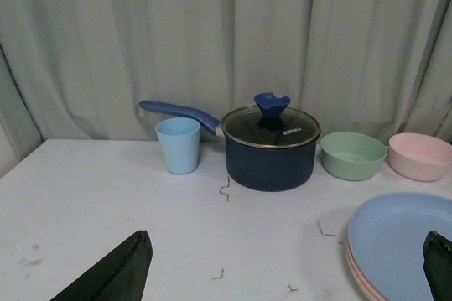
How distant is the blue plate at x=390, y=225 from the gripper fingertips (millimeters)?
It measures 420 millimetres.
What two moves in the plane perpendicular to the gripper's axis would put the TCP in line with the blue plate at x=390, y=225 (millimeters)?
Move the gripper 190 millimetres to the right and 242 millimetres down.
